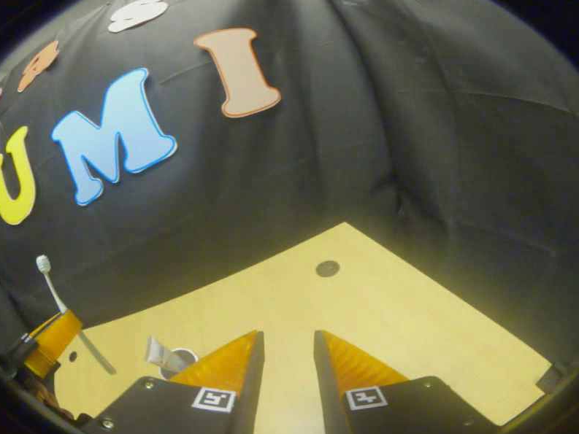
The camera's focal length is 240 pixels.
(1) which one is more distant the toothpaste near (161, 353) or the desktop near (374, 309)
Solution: the desktop
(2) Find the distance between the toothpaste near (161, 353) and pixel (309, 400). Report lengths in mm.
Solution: 235 mm
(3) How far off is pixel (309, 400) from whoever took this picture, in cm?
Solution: 24.9 cm
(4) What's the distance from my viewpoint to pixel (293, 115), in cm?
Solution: 58.0 cm
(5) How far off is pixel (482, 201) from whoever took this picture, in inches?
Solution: 16.1 in
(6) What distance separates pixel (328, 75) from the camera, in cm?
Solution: 54.8 cm
